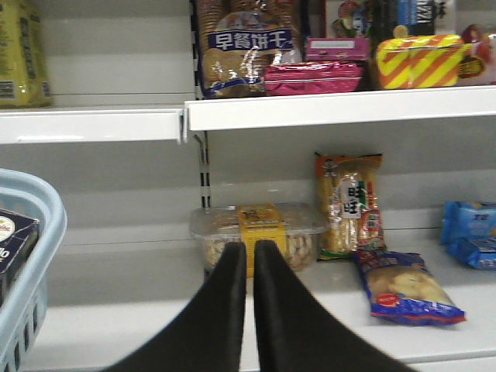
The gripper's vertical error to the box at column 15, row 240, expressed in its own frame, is 0.07 m down.
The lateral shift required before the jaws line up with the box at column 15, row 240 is 0.16 m left.
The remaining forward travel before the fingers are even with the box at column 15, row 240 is 0.14 m.
